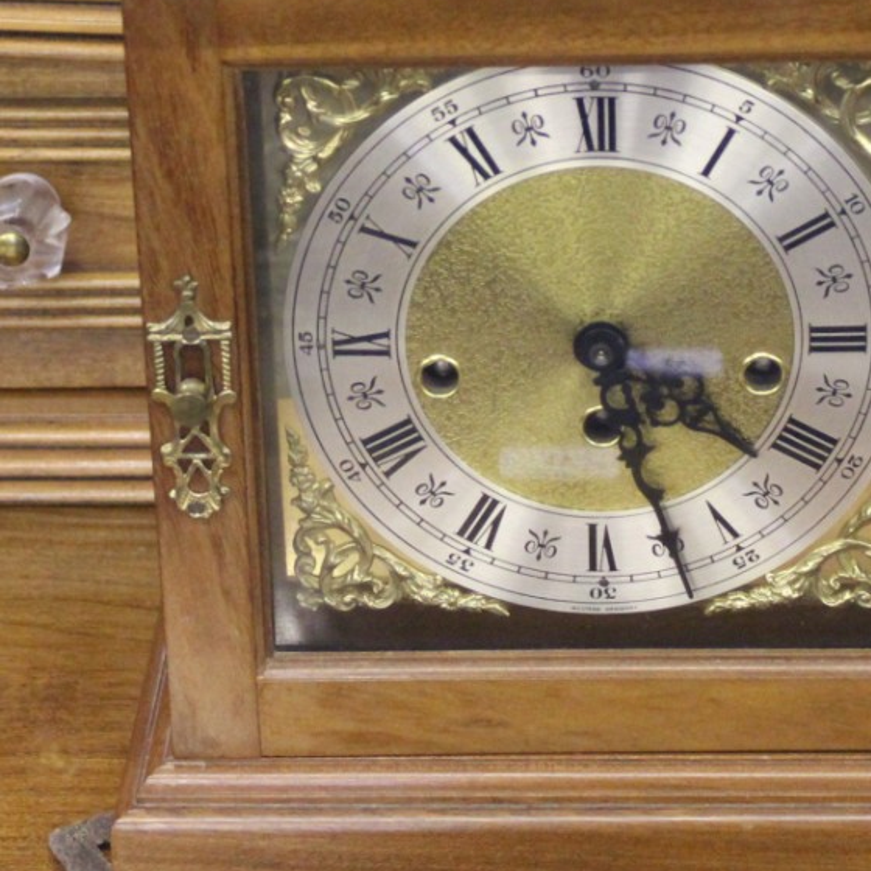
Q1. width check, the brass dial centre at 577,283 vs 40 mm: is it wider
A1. Yes

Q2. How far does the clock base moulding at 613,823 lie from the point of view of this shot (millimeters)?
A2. Approximately 1011 mm

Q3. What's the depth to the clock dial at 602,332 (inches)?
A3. Approximately 38.5 in

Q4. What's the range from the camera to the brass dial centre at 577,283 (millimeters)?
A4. Approximately 975 mm

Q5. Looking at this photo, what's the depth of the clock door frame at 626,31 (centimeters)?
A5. Approximately 94.2 cm

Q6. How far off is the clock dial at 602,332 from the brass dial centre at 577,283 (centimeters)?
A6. Approximately 1.5 cm

